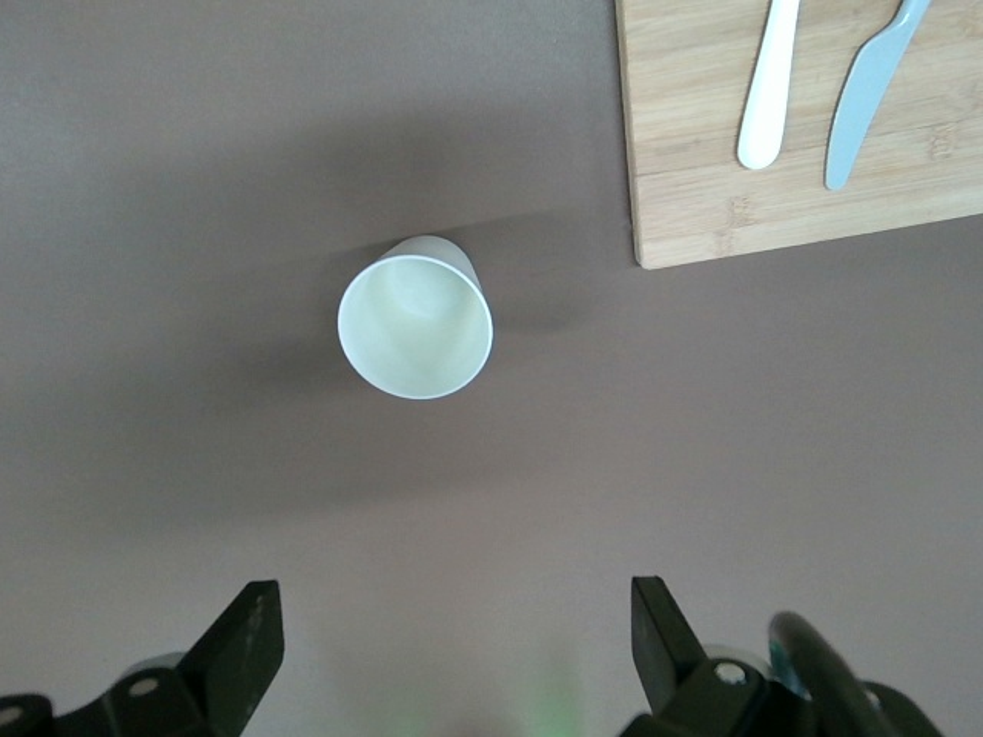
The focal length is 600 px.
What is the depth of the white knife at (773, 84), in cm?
30.8
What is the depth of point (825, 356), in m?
0.393
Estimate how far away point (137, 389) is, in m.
0.391
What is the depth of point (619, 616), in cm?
49.7
